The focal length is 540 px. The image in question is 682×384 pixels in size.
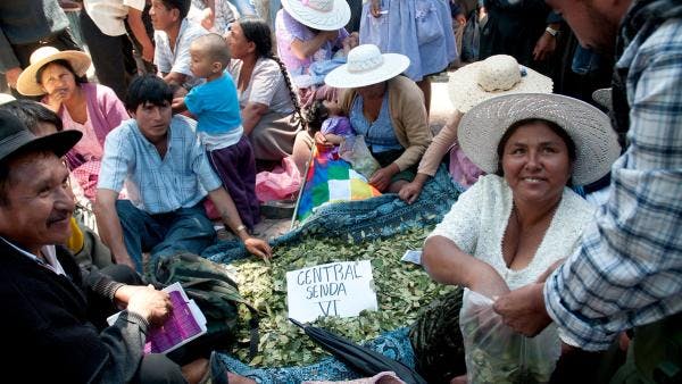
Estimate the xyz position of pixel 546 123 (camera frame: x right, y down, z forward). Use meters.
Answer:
(0.79, -0.26, 2.08)

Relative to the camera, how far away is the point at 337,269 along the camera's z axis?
323 centimetres

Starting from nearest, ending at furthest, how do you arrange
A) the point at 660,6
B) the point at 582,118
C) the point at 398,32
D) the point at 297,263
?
the point at 660,6
the point at 582,118
the point at 297,263
the point at 398,32

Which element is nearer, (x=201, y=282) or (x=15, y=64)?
(x=201, y=282)

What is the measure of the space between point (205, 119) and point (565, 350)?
3.07 meters

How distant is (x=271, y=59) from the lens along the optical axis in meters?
4.80

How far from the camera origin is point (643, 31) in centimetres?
106

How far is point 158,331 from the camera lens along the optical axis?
2.40m

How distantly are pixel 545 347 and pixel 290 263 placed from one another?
1.92 m

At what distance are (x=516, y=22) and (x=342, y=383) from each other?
11.4 ft

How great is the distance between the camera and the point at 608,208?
121 centimetres

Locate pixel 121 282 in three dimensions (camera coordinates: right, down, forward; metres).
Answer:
(-1.06, 0.43, 2.61)

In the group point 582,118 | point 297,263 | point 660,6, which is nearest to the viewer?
point 660,6

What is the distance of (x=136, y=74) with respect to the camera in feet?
19.7

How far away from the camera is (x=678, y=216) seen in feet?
3.48

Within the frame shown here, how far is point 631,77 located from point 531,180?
3.30ft

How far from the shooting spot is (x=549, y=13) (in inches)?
173

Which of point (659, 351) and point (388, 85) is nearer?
point (659, 351)

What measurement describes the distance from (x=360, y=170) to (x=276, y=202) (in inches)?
28.6

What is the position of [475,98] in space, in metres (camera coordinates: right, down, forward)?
(0.83, -0.58, 3.36)

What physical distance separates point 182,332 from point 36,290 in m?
0.78

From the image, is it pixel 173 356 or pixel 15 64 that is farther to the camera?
pixel 15 64

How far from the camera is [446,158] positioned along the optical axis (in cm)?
406
